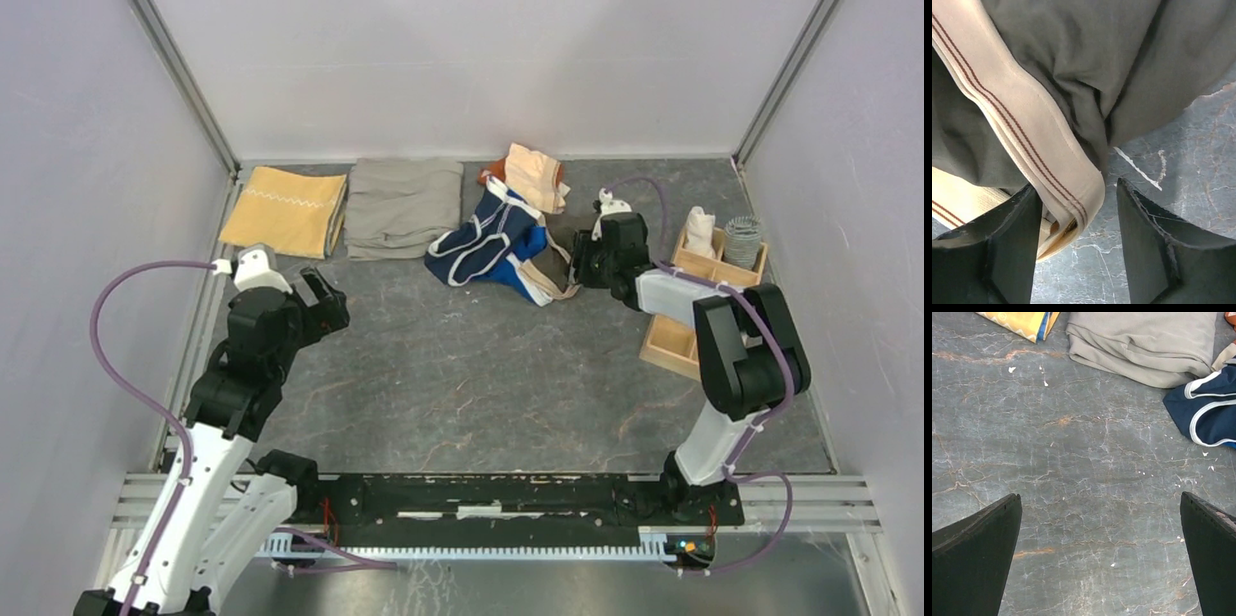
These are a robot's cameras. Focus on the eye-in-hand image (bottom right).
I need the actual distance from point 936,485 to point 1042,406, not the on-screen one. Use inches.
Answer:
6.2in.
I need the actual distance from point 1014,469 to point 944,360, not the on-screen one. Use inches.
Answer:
6.3in.
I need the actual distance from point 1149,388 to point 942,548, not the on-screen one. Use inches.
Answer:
15.6in.
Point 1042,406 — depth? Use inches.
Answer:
14.6in.
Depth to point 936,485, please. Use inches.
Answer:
12.5in.
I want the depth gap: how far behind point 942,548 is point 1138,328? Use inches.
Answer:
12.6in.
